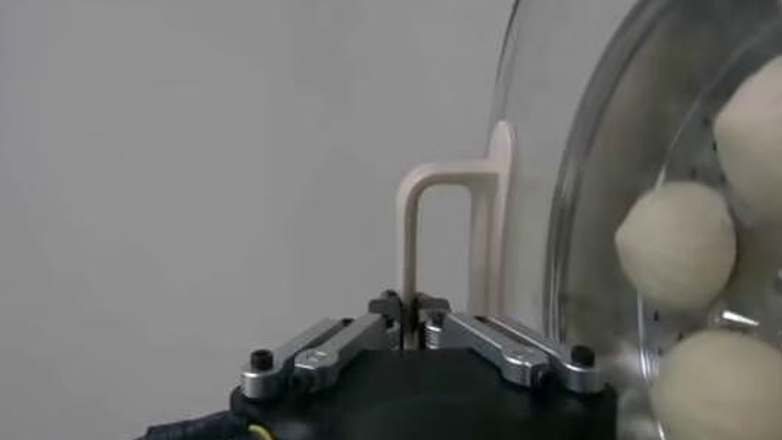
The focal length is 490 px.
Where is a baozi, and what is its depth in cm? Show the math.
Position in the image: (675, 242)
Edges: (658, 187), (699, 309)
Apparent span = √((699 - 658)² + (309 - 187)²) = 129 px
True span ≈ 7.5 cm
Depth = focal length × true span / apparent span = 490 × 7.5 / 129 = 28.5 cm
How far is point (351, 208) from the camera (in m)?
0.555
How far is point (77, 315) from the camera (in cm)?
59.2
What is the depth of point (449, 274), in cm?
56.1
